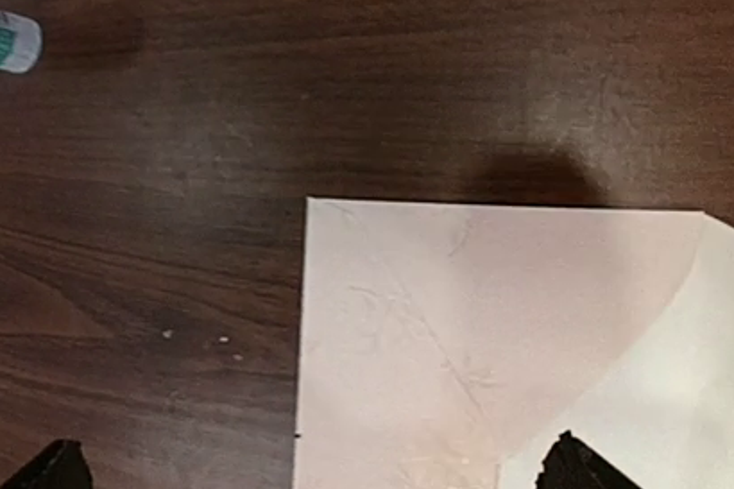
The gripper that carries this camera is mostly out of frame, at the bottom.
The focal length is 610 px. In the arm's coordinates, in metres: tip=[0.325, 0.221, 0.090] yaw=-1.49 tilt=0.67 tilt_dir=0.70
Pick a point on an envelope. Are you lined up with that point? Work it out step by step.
Envelope: pixel (469, 334)
Where the gripper would land if lowered straight down: (434, 376)
Offset right in the image ≈ 0.010 m
Offset up in the image ≈ 0.012 m
Image right, in the arm's axes = (cos(yaw), sin(yaw)) = (cos(-1.49), sin(-1.49)) = (0.081, -0.997)
Image up, in the arm's axes = (-sin(yaw), cos(yaw)) = (0.997, 0.081)
Move = offset right × image right + offset up × image up = 0.010 × (0.081, -0.997) + 0.012 × (0.997, 0.081) = (0.013, -0.009) m
Goal = tip + move = (0.325, 0.221) + (0.013, -0.009) = (0.338, 0.212) m
Distance to move = √(0.013² + (-0.009)²) = 0.016 m
Lined up (within 0.02 m)? 0.016 < 0.02, so yes
